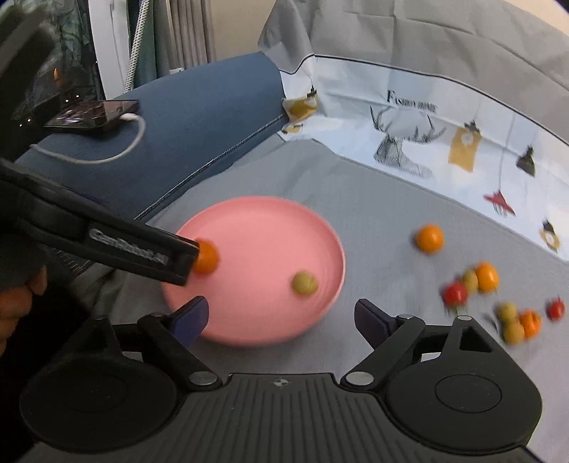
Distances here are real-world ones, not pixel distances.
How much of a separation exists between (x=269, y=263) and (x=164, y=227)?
145 millimetres

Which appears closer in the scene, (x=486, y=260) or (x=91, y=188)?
(x=91, y=188)

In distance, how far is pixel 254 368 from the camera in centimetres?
22.5

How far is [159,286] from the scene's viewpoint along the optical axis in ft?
0.902

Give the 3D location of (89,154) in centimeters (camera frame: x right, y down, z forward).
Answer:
(-21.9, -9.5, 23.2)

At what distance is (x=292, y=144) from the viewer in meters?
0.486

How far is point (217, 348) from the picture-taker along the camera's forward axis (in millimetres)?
237

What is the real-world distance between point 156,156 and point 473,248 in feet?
1.529

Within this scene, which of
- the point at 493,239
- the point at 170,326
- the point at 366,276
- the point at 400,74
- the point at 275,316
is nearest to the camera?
the point at 170,326

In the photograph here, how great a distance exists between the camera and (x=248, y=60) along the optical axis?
491mm

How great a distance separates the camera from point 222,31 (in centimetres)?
77.6

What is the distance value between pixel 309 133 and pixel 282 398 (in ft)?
1.811

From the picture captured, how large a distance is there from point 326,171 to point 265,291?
0.821 feet

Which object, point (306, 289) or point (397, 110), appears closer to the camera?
point (306, 289)

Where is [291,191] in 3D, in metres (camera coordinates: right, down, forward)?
(0.013, -0.073, 0.403)

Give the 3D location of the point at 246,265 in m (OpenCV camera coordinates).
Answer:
(-0.042, 0.031, 0.305)

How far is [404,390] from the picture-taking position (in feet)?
0.163

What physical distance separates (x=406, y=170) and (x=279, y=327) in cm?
38.2

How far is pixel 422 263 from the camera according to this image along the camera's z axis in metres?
0.311

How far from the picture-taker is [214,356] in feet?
0.762

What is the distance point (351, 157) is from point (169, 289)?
39.0 centimetres

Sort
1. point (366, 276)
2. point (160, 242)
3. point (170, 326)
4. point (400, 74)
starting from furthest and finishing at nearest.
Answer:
point (400, 74), point (366, 276), point (160, 242), point (170, 326)
